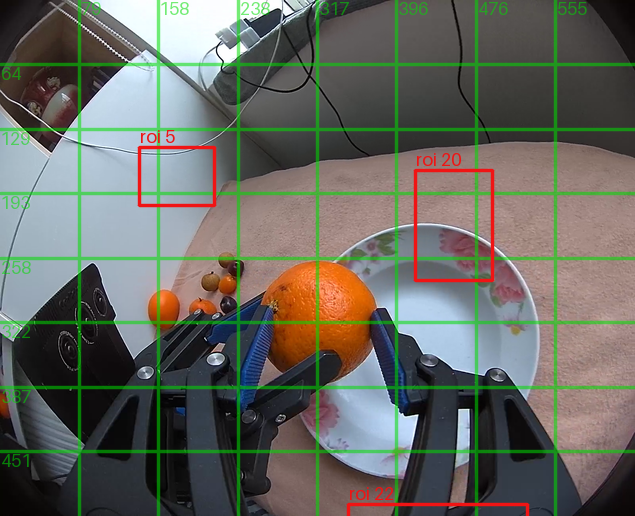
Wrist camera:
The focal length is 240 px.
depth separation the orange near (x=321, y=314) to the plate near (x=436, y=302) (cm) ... 4.8
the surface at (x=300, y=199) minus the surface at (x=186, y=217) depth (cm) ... -14.1
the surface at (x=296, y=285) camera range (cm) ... 12.6
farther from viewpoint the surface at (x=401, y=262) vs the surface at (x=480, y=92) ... surface at (x=480, y=92)
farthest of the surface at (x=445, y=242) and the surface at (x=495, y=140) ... surface at (x=495, y=140)
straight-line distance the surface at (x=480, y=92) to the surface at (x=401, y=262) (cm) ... 28.2
